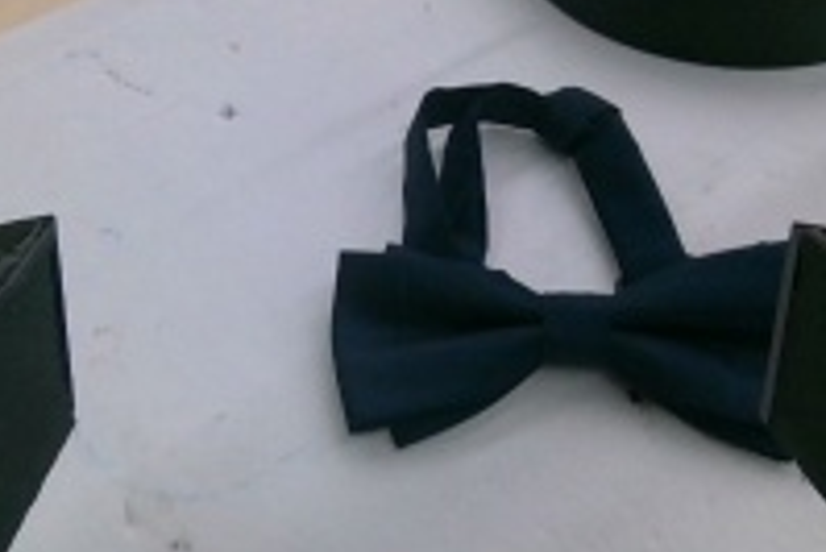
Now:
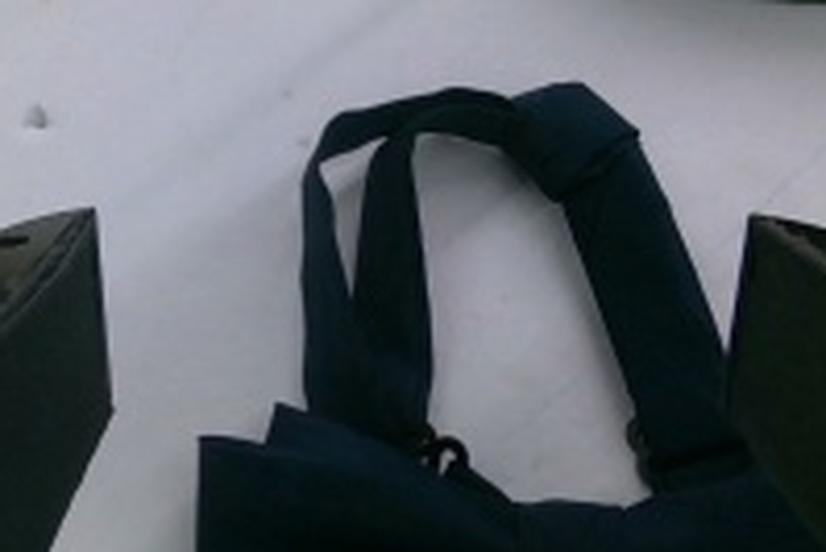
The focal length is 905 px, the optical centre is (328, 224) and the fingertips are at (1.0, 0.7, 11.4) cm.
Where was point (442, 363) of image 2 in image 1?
[494, 245]
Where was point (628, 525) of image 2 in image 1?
[613, 301]
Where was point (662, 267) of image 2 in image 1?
[634, 183]
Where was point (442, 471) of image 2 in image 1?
[494, 284]
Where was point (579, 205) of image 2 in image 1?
[582, 153]
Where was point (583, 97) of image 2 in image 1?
[583, 94]
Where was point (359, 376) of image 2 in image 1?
[440, 231]
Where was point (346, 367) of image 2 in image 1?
[432, 225]
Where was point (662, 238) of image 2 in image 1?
[633, 165]
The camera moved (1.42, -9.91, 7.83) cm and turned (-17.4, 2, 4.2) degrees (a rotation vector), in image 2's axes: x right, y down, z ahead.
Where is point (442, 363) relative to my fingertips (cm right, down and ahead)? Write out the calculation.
In image 1: (494, 245)
Lens distortion: small
Without the rotation = (494, 245) rotated by (17.4, -2, -4.2) degrees = (458, -48)
Shift in y = -48 - 363 = -411 px
Pixels from centre = -48 - 224 = -272 px
Depth = (focal length * move down - pixels from centre * move ahead) / shift = (905 * (-9.91) - (-272) * 7.83) / (-411) = (-8968.55 - (-2129.76)) / (-411) = -6838.79 / (-411) = 16.6 cm
Right of the camera = (x - centre x) * depth / focal length = (442 - 328) * 16.6 / 905 = 2.1 cm
Down from the camera = (y - centre y) * depth / focal length = (363 - 224) * 16.6 / 905 = 2.5 cm
Offset = (right, down, depth) - fingertips = (2.1, 2.5, 16.6) - (1.0, 0.7, 11.4) = (1.1, 1.8, 5.2) cm
Would closing now pinch that exact spot? no
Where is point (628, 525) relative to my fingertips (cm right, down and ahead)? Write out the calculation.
In image 1: (613, 301)
Lens distortion: small
Without the rotation = (613, 301) rotated by (17.4, -2, -4.2) degrees = (580, 3)
Shift in y = 3 - 525 = -522 px
Pixels from centre = 3 - 224 = -221 px
Depth = (focal length * move down - pixels from centre * move ahead) / shift = (905 * (-9.91) - (-221) * 7.83) / (-522) = (-8968.55 - (-1730.43)) / (-522) = -7238.12 / (-522) = 13.9 cm
Right of the camera = (x - centre x) * depth / focal length = (628 - 328) * 13.9 / 905 = 4.6 cm
Down from the camera = (y - centre y) * depth / focal length = (525 - 224) * 13.9 / 905 = 4.6 cm
Offset = (right, down, depth) - fingertips = (4.6, 4.6, 13.9) - (1.0, 0.7, 11.4) = (3.6, 3.9, 2.5) cm
Would closing now pinch that exact spot? no
